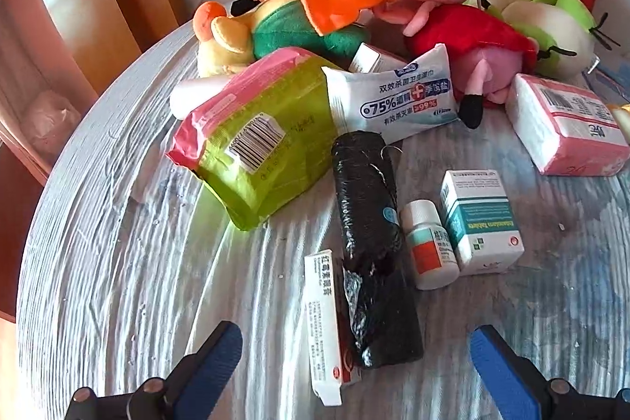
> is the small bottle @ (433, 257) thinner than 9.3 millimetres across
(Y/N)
N
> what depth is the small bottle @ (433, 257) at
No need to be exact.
About 141 millimetres
